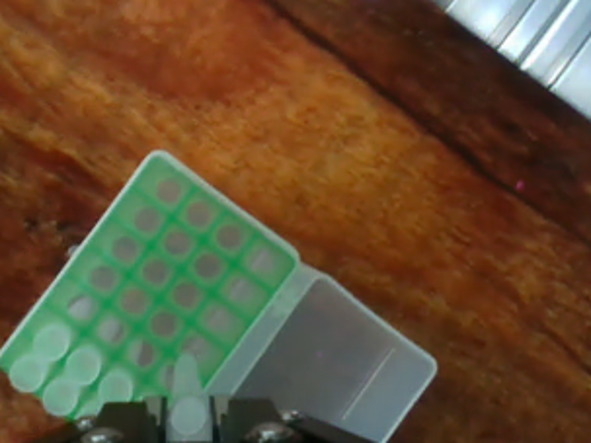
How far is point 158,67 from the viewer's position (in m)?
0.530

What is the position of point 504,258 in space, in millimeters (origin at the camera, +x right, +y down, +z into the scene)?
(127, 22, 559)

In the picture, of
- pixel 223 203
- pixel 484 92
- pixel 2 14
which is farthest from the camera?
pixel 484 92

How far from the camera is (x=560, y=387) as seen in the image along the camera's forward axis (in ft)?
1.858

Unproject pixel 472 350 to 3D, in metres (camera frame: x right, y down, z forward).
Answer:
(0.107, 0.078, 0.559)

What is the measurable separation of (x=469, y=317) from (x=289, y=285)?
0.185 m

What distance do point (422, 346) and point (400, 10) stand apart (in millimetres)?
206

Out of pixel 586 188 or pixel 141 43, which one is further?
pixel 586 188

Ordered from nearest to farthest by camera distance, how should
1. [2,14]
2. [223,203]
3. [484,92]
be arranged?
[223,203] < [2,14] < [484,92]

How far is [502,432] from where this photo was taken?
22.19 inches

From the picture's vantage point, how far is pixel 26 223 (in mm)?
525

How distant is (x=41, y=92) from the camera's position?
0.523 meters

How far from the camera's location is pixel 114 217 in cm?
40.1

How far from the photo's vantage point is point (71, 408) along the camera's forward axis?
38.8cm

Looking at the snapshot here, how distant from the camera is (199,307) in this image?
404mm

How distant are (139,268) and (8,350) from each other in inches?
2.83

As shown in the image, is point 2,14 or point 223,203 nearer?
point 223,203

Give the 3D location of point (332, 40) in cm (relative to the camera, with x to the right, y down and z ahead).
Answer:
(2.3, -11.1, 54.1)

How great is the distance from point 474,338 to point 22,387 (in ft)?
0.939

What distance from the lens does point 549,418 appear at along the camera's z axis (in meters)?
0.566

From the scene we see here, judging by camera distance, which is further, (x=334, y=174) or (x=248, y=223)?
(x=334, y=174)

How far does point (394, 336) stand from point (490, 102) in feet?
0.558

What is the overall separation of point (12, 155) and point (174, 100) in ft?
0.343
